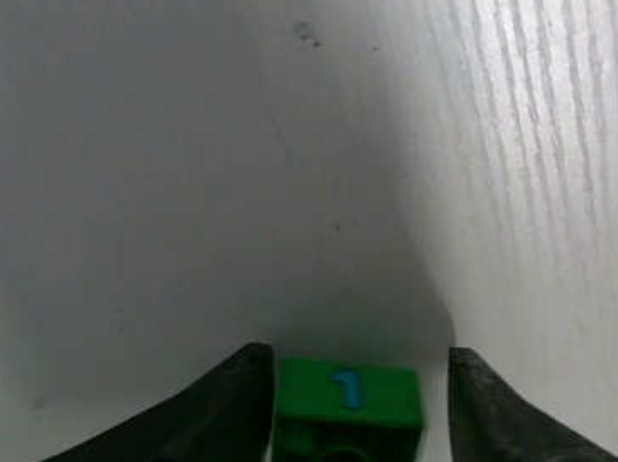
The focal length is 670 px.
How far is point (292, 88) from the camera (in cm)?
12.6
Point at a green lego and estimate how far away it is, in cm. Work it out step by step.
Pixel: (346, 419)
Endpoints: (273, 438), (416, 451)
Span in pixels = sqrt((416 - 273)**2 + (451 - 438)**2) = 144 px
Physical span ~ 3.1 cm
Depth = focal length * physical span / span in pixels = 670 * 3.1 / 144 = 14.4 cm
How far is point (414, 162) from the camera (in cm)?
13.5
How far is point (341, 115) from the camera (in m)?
0.130
